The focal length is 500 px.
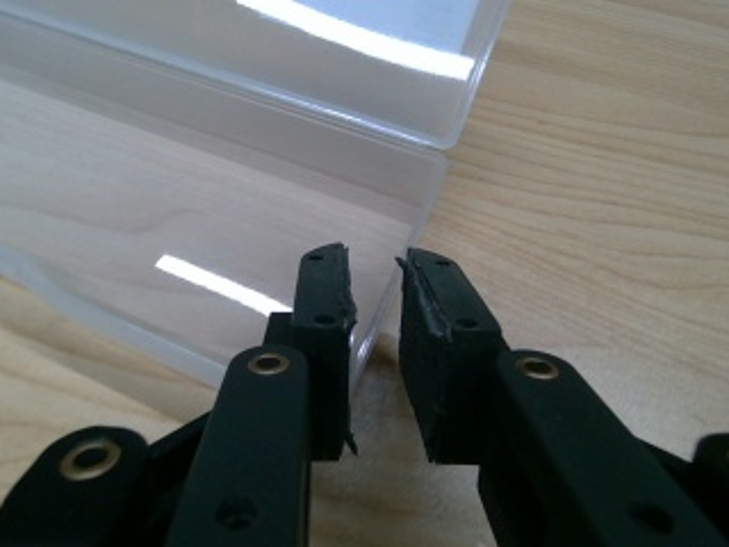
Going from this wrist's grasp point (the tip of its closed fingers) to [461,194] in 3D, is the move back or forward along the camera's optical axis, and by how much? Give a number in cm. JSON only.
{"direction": "forward", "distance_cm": 3.0}

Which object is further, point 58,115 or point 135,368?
point 58,115

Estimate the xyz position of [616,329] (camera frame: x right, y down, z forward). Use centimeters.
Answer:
(6.1, 1.4, 12.5)

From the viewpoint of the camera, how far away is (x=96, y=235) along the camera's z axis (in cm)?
12.8

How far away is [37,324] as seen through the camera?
0.114m

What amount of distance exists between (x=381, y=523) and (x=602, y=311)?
7.5cm

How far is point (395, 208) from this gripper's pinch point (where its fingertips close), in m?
0.029

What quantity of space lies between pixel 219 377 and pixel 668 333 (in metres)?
0.108

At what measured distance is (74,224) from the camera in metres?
0.129

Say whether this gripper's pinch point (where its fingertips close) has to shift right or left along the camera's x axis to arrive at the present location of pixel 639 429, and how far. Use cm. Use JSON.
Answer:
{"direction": "right", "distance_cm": 5.9}

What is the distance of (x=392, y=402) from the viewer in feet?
0.359

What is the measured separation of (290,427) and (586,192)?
122 mm

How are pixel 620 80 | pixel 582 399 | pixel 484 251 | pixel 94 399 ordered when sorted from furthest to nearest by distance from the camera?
pixel 620 80, pixel 484 251, pixel 94 399, pixel 582 399

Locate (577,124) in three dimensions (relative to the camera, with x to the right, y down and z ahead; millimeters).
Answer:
(67, -48, 161)

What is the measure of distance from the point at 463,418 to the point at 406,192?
0.072 m

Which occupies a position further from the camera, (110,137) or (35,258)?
(110,137)

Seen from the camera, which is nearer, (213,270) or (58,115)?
(213,270)

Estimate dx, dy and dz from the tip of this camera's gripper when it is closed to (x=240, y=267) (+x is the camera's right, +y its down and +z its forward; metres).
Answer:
(-0.034, -0.008, 0.013)

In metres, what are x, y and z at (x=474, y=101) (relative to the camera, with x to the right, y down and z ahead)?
(0.036, -0.056, 0.163)

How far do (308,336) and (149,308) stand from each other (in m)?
0.062

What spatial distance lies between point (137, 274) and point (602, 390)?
11.6cm

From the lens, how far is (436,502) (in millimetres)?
102

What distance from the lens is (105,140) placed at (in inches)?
5.69

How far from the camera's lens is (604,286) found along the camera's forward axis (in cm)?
13.1

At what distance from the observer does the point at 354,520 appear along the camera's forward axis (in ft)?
0.324

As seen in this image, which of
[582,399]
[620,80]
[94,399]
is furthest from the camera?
[620,80]

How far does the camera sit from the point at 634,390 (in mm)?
117
